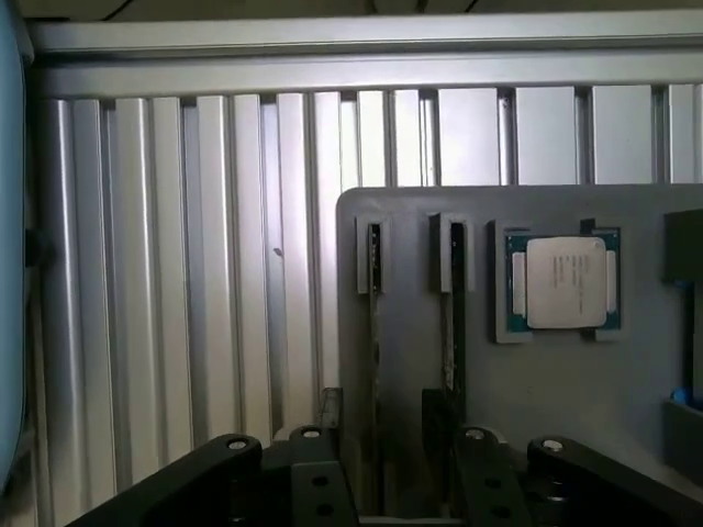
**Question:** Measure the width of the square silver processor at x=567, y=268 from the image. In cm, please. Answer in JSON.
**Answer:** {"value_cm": 3.8}

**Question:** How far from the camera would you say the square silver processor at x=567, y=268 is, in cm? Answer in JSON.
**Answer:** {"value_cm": 19.7}

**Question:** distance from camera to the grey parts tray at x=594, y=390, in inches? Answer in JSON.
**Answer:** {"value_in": 8.4}

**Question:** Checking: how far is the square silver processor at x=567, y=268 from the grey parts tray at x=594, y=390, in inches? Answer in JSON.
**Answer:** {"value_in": 2.6}

